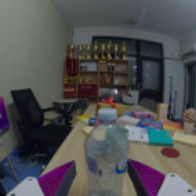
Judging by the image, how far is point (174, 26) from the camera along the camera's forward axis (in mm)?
2548

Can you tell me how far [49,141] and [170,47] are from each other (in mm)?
4401

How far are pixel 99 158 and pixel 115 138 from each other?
3.3 centimetres

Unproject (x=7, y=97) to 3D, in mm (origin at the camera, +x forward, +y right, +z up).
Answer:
(1292, -1225, 62)

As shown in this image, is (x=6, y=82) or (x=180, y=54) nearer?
(x=6, y=82)

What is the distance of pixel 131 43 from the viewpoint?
3499 mm

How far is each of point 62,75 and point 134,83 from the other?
2.15 metres

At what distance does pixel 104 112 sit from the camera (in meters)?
0.16

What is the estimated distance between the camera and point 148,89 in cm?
359.0

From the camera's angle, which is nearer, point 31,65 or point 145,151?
point 145,151

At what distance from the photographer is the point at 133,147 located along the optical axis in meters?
0.49

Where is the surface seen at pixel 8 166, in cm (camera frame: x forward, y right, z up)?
(107.7, -123.3, -85.7)

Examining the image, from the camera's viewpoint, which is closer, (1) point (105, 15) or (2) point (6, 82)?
(2) point (6, 82)

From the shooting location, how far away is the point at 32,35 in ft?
5.40

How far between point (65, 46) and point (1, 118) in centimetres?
278.5

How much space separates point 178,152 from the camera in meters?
0.40

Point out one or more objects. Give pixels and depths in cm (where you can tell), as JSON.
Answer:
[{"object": "dark red disc", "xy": [170, 152], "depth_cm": 41.0}, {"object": "clear plastic water bottle", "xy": [106, 163]}, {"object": "long wooden table", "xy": [195, 169], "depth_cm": 25.7}, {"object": "teal book", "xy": [160, 137], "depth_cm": 54.2}]

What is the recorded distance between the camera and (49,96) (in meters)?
2.59
